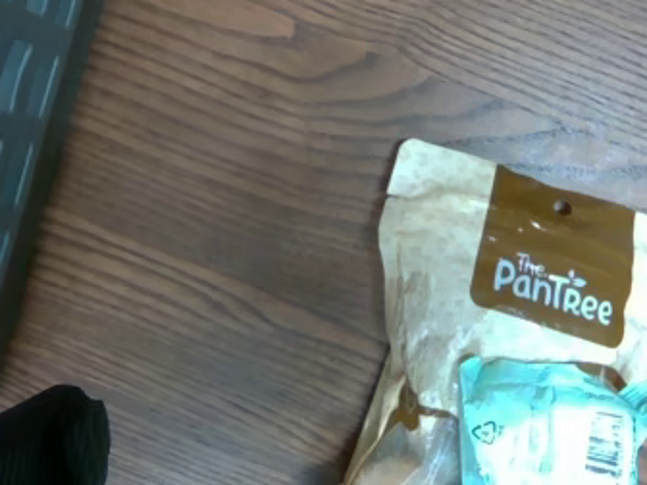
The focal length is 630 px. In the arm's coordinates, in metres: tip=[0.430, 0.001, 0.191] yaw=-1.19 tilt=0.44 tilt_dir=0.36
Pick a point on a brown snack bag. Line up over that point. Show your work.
Brown snack bag: pixel (540, 276)
Going straight down, the gripper lands at: (391, 278)
Error right in the image ≈ 0.061 m
Error up in the image ≈ 0.002 m
Image right, in the arm's axes = (cos(yaw), sin(yaw)) = (cos(-1.19), sin(-1.19)) = (0.372, -0.928)
Image up, in the arm's axes = (-sin(yaw), cos(yaw)) = (0.928, 0.372)
Move = error right · image right + error up · image up = 0.061 · (0.372, -0.928) + 0.002 · (0.928, 0.372) = (0.025, -0.056) m
Goal = tip + move = (0.430, 0.001) + (0.025, -0.056) = (0.455, -0.055) m
Length of the move = √(0.025² + (-0.056)²) = 0.061 m
Lined up before the move (within 0.02 m)? 0.061 ≥ 0.02, so no
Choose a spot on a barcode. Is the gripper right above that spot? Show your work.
Barcode: pixel (609, 420)
Going straight down, the gripper lands at: (391, 278)
Error right in the image ≈ 0.084 m
Error up in the image ≈ -0.050 m
Image right, in the arm's axes = (cos(yaw), sin(yaw)) = (cos(-1.19), sin(-1.19)) = (0.372, -0.928)
Image up, in the arm's axes = (-sin(yaw), cos(yaw)) = (0.928, 0.372)
Move = error right · image right + error up · image up = 0.084 · (0.372, -0.928) + (-0.050) · (0.928, 0.372) = (-0.015, -0.097) m
Goal = tip + move = (0.430, 0.001) + (-0.015, -0.097) = (0.415, -0.096) m
Length of the move = √((-0.015)² + (-0.097)²) = 0.098 m
Lined up (within 0.02 m)? 0.098 ≥ 0.02, so no
